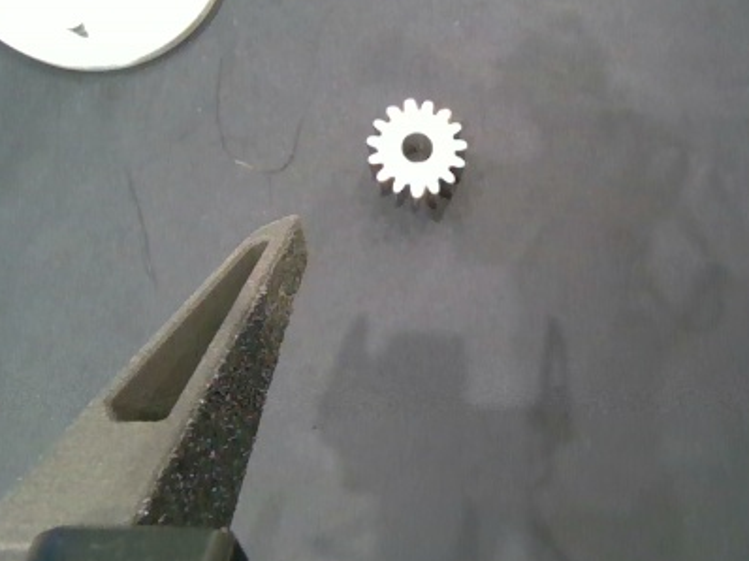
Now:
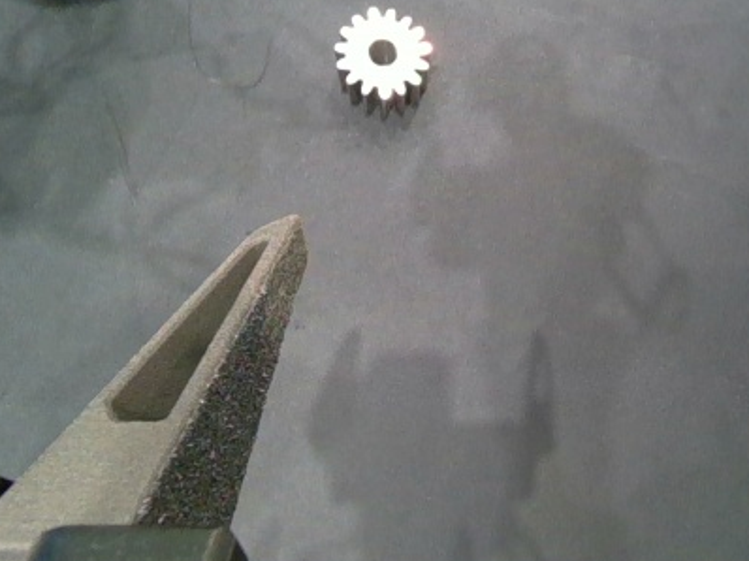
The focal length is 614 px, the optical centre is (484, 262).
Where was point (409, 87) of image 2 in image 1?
[443, 185]
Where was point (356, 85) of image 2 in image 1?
[388, 182]
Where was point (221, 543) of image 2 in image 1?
on the gripper
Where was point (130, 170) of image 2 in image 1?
[150, 257]
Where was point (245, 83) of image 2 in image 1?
[272, 168]
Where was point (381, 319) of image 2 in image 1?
[402, 424]
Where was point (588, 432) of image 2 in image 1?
[613, 552]
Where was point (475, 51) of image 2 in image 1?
[514, 139]
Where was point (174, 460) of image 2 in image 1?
on the gripper
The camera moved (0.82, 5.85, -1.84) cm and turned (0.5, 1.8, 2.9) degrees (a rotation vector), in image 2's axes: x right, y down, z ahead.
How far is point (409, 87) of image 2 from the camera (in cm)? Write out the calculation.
Same point in image 1: (443, 185)
Lens distortion: small
Corrected for the turn = (443, 185) rotated by (-0.5, -1.8, -2.9) degrees = (420, 193)
Disparity in y = 193 - 87 = 106 px
Pixels from centre = 193 - 262 = -69 px
Depth = (focal length * move down - pixels from centre * move ahead) / disparity = (614 * 5.85 - (-69) * (-1.84)) / 106 = (3591.9 - 126.96) / 106 = 3464.94 / 106 = 32.7 cm
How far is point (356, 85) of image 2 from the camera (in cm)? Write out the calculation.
Same point in image 1: (388, 182)
Lens distortion: small
Corrected for the turn = (388, 182) rotated by (-0.5, -1.8, -2.9) degrees = (364, 192)
Disparity in y = 192 - 85 = 107 px
Pixels from centre = 192 - 262 = -70 px
Depth = (focal length * move down - pixels from centre * move ahead) / disparity = (614 * 5.85 - (-70) * (-1.84)) / 107 = (3591.9 - 128.8) / 107 = 3463.1 / 107 = 32.4 cm
